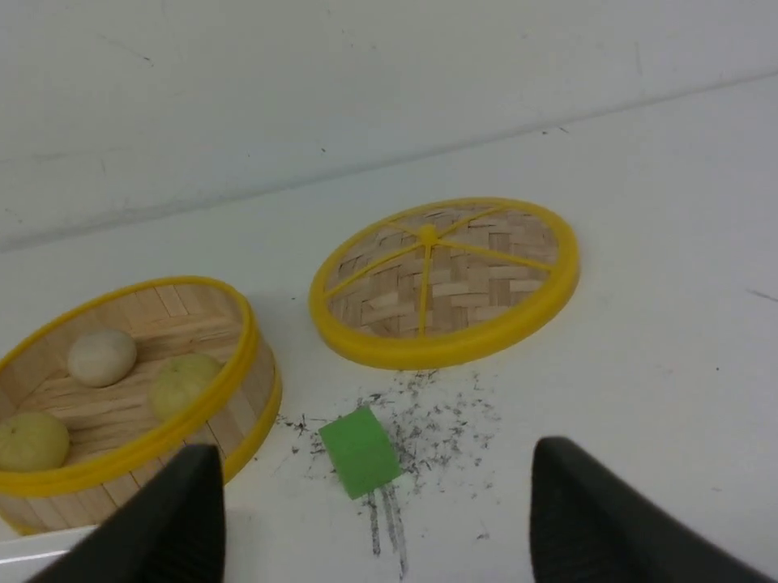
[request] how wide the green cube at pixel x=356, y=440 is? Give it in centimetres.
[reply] Approximately 4 centimetres
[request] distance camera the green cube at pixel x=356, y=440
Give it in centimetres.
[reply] Approximately 44 centimetres
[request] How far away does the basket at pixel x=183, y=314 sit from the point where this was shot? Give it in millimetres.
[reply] Approximately 622 millimetres
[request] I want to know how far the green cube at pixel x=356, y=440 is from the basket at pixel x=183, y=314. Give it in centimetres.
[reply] Approximately 25 centimetres
